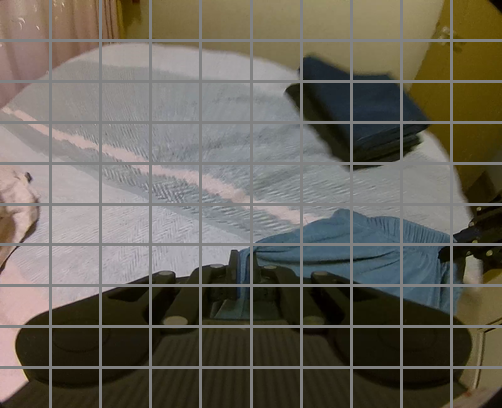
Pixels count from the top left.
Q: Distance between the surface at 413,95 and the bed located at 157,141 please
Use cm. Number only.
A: 144.4
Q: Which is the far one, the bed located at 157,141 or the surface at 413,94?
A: surface at 413,94
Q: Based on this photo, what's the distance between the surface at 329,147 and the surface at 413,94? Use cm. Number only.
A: 117.2
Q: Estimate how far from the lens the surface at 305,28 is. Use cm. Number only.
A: 102.7
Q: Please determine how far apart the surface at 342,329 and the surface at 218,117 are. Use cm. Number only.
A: 43.9
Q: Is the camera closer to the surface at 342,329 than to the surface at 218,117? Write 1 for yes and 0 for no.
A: 1
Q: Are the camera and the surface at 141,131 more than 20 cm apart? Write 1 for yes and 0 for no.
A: 1
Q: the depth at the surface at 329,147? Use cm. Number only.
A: 42.9
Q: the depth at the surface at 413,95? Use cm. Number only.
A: 103.6
